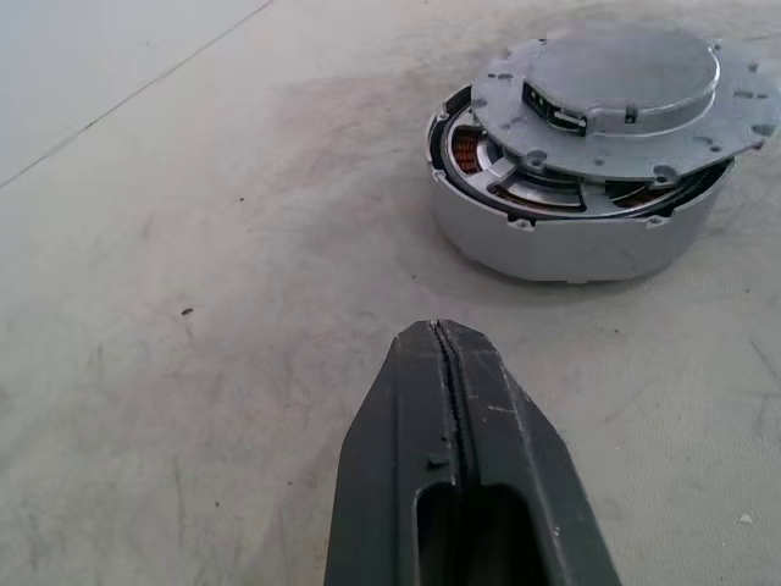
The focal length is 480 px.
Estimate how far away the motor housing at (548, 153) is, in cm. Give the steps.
Physical span ~ 8.1 cm
Edges: (426, 153), (741, 153)
Span in the image = 741 - 426 = 315 px
Depth = focal length * physical span / span in the image = 480 * 8.1 / 315 = 12.3 cm
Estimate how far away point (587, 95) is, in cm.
12.3
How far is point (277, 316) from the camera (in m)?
0.15
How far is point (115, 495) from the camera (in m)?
0.12
